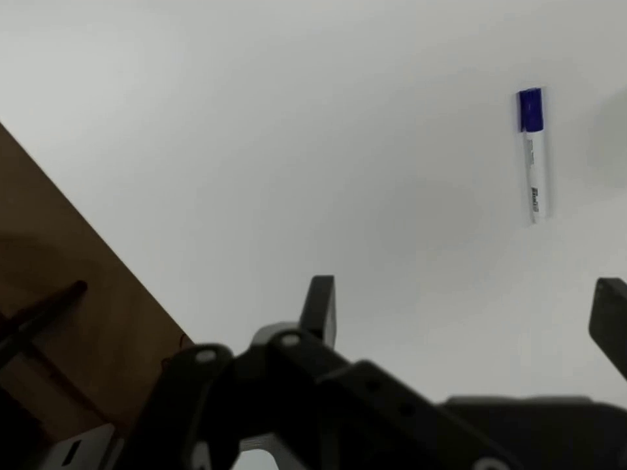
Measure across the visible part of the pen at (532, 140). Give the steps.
True size ≈ 12.8 cm
Edges: (529, 88), (539, 219)
Apparent size = √((539 − 529)² + (219 − 88)²) = 131 px
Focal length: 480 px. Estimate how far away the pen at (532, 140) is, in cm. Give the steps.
Depth = focal length × true size / apparent size = 480 × 12.8 / 131 = 46.9 cm
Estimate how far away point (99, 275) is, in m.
1.346
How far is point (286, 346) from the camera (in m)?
0.113
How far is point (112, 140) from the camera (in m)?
0.457
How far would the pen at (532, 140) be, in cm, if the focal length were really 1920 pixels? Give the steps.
Depth = focal length × true size / apparent size = 1920 × 12.8 / 131 = 187.6 cm
